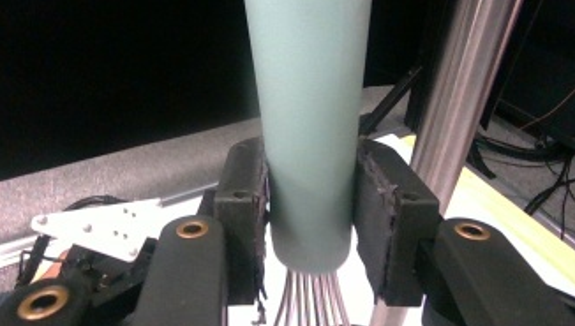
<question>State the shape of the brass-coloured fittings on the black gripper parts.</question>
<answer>Round rings</answer>
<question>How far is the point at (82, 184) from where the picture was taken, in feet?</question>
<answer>4.7</answer>
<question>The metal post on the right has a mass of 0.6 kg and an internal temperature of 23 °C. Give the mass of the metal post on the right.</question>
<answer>The metal post has a mass of 0.6 kg.</answer>
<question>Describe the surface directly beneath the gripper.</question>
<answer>It is a white surface with a yellow strip along its right side.</answer>
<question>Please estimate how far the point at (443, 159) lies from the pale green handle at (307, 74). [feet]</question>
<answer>0.3</answer>
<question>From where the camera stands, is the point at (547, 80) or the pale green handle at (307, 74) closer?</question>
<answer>pale green handle at (307, 74)</answer>
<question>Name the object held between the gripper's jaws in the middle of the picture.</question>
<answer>It is a whisk with a pale green handle.</answer>
